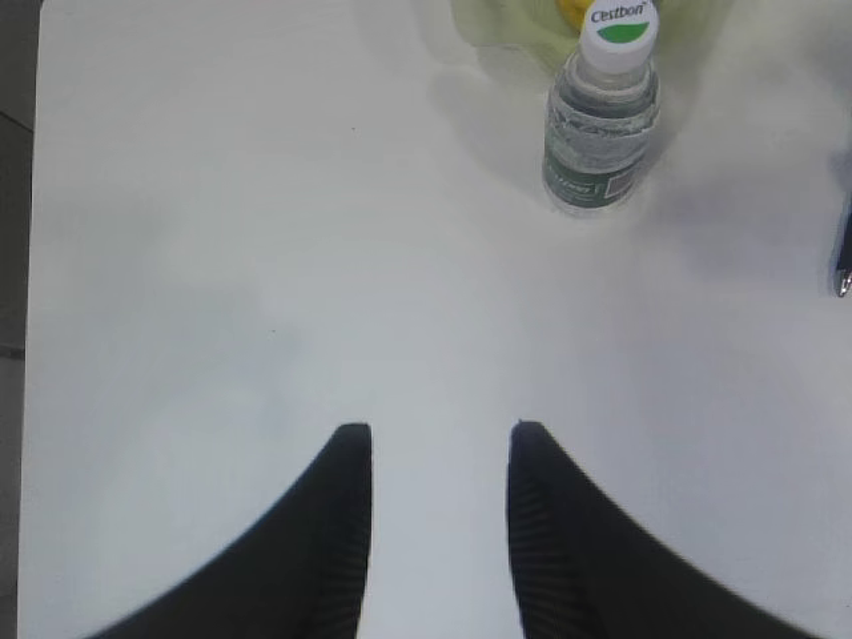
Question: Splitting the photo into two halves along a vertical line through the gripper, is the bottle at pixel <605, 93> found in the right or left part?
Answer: right

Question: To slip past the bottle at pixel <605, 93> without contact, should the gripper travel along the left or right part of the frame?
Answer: left

